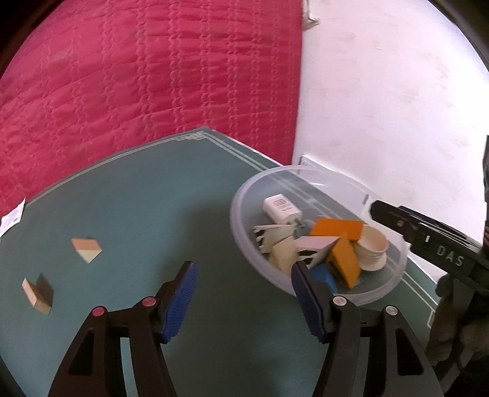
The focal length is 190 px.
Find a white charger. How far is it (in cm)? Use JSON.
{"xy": [277, 205], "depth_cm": 23.0}
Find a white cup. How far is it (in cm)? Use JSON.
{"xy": [370, 248], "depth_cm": 17.7}
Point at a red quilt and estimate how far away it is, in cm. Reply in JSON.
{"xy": [187, 66], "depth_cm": 41.8}
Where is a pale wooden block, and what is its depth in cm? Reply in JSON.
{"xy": [89, 248], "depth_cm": 17.3}
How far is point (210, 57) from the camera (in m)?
0.435
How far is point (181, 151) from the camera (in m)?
0.405
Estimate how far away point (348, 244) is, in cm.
16.9
